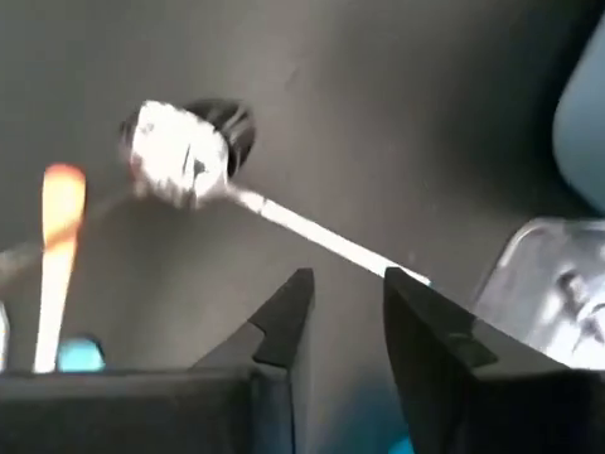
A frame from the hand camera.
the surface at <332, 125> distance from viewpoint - 8 inches
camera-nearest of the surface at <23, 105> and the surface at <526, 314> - The surface at <23, 105>
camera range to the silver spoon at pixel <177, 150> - 7 inches
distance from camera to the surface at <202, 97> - 8 inches
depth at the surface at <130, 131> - 7 inches
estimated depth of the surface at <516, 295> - 10 inches
